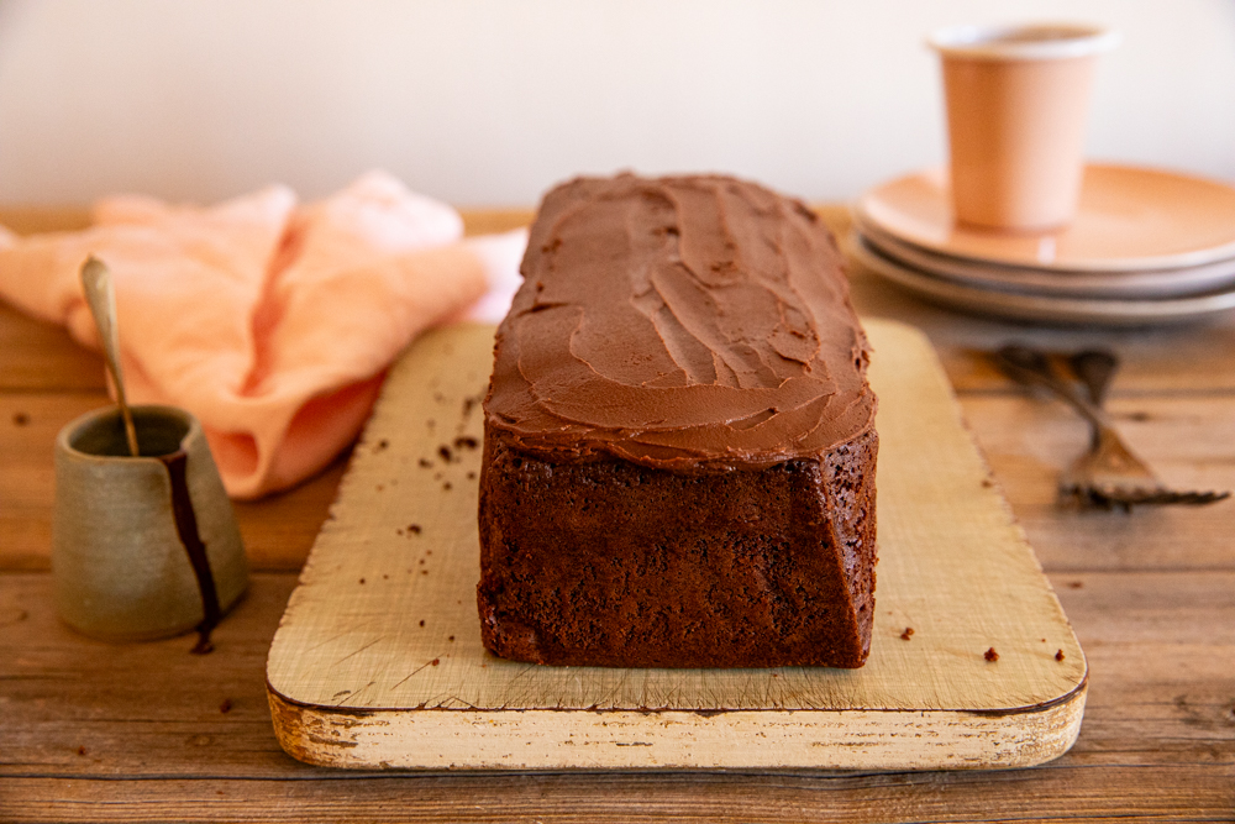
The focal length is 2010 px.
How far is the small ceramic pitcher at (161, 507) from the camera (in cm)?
59.1
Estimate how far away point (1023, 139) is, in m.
0.77
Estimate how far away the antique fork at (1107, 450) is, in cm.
67.8
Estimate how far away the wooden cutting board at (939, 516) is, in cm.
56.0
